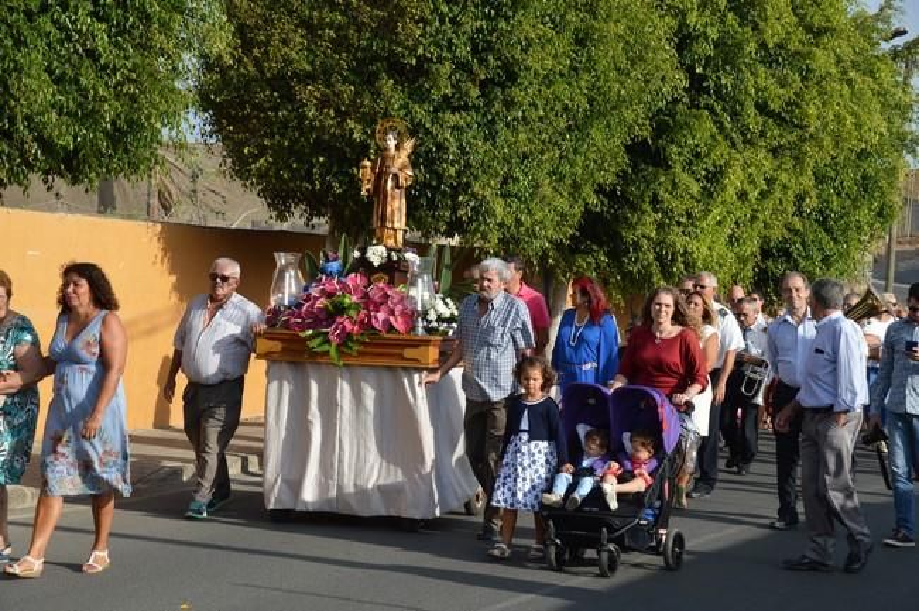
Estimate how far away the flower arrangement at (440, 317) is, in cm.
1208.6
